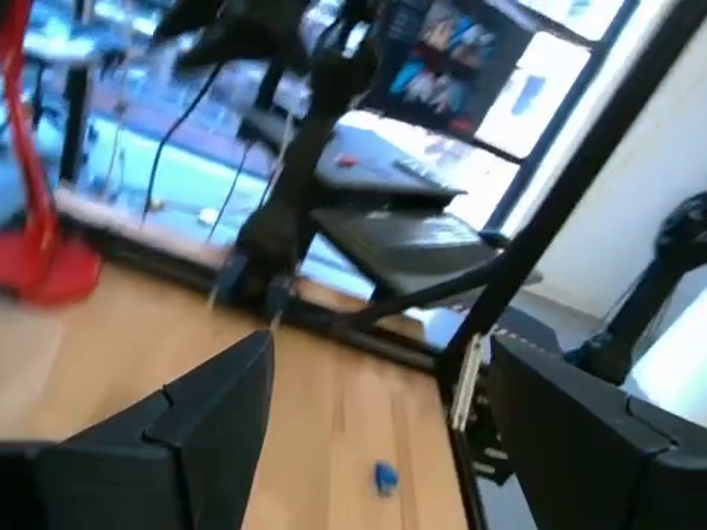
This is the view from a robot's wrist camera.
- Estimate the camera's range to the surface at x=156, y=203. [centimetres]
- 264.6 centimetres
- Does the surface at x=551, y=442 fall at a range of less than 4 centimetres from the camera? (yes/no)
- No
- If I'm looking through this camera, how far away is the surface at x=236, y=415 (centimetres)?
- 7.8 centimetres
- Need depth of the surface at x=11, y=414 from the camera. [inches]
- 18.5 inches
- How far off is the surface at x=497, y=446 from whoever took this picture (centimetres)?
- 75.9 centimetres
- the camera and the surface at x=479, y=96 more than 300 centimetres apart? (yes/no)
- No
